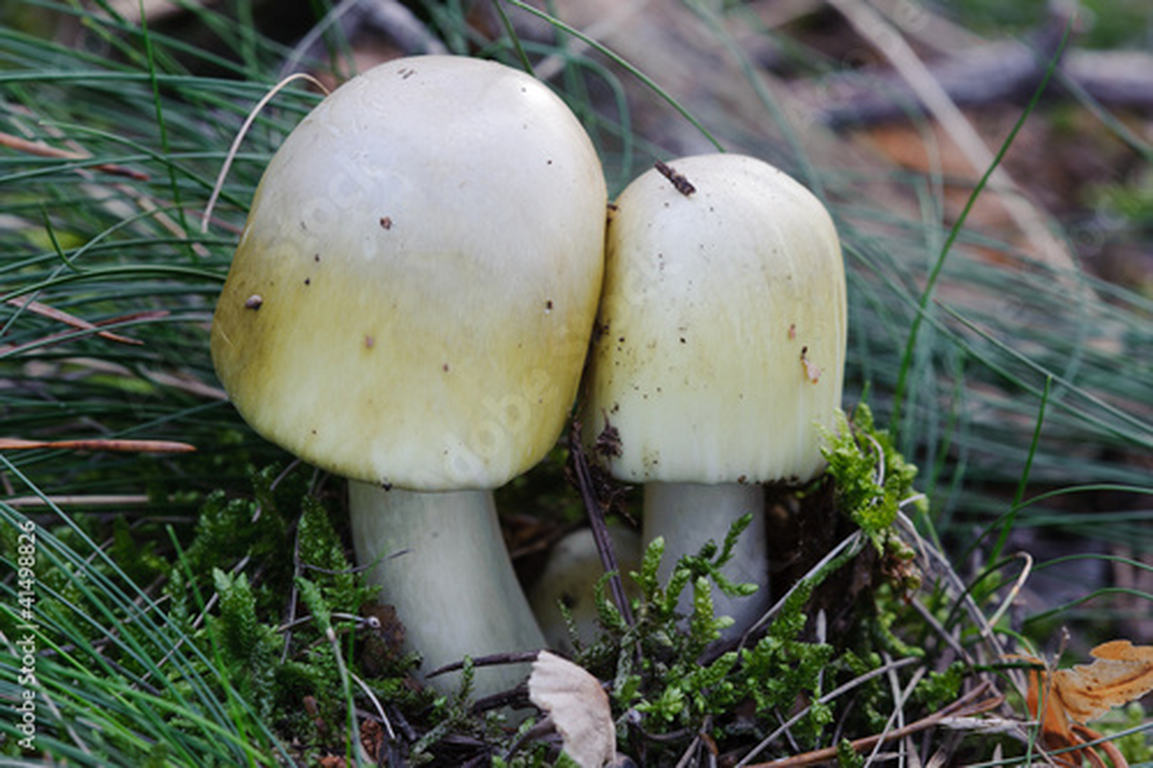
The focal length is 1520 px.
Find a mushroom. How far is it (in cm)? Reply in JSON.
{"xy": [420, 324], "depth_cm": 17.9}
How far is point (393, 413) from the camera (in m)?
0.18
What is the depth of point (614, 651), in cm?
20.2
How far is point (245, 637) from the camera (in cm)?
19.3
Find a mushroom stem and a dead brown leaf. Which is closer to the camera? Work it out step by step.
Mushroom stem: at (446, 580), depth ≈ 20.9 cm
Dead brown leaf: at (575, 709), depth ≈ 18.2 cm
Depths: 18.2 < 20.9
Closer: dead brown leaf
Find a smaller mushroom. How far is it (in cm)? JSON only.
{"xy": [716, 354], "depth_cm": 18.9}
